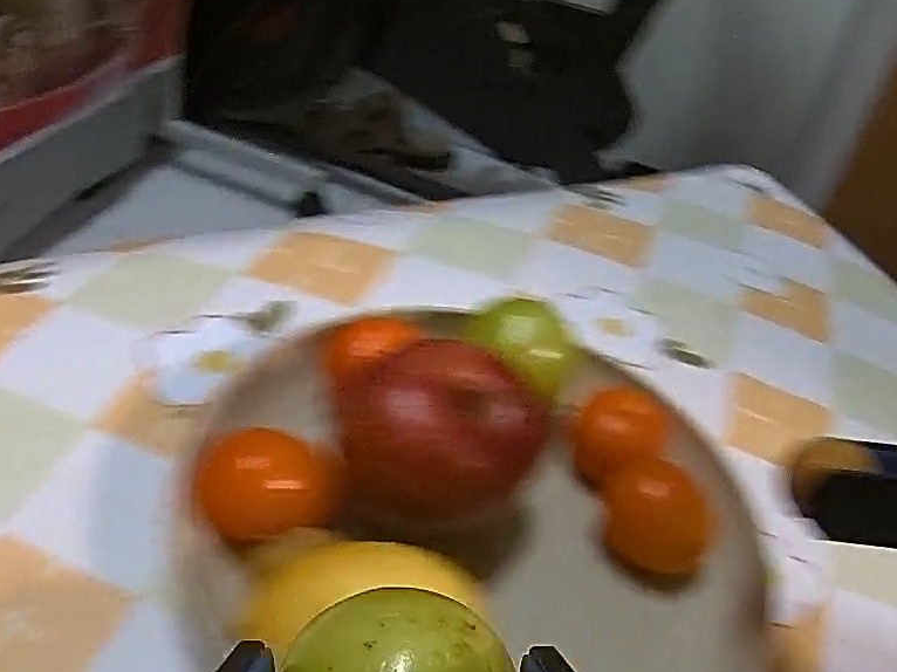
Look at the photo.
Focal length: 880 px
### If you stood in front of the camera looking at it, would the beige plate at (x=692, y=639) be on your left?
Yes.

### If x were measured rightward from the left edge, which of the lemon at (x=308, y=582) and the image centre would have the higher x, the object or the centre?
The centre.

